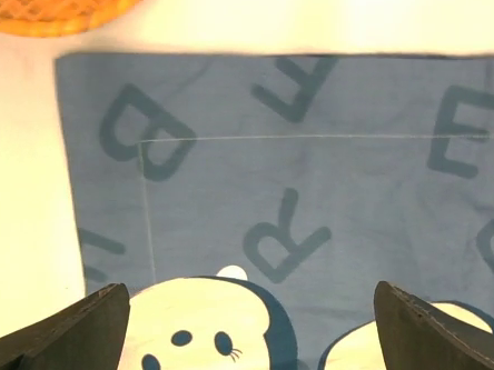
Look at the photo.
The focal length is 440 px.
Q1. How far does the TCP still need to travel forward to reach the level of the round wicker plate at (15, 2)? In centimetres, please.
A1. 17.2

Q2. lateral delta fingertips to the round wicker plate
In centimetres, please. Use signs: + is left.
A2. 13.2

